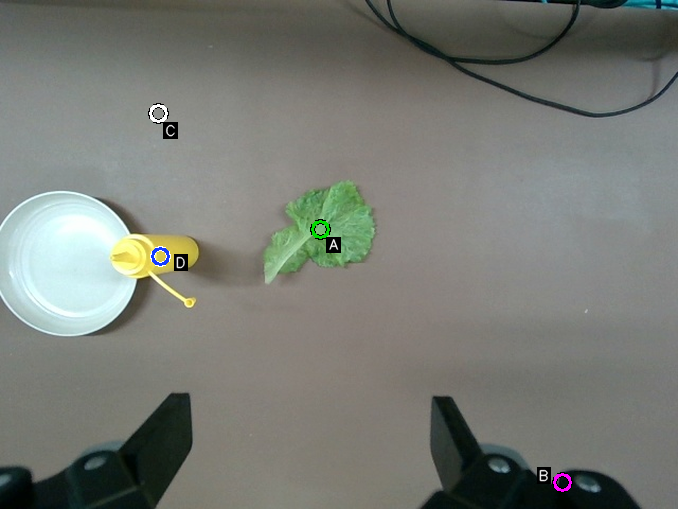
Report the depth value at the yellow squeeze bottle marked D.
It's 0.451 m away.
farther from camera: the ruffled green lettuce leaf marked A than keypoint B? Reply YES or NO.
YES
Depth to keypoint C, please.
That's 0.566 m.
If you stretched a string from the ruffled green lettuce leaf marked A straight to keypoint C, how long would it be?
About 0.278 m apart.
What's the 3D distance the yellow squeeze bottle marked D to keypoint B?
Approximately 0.438 m.
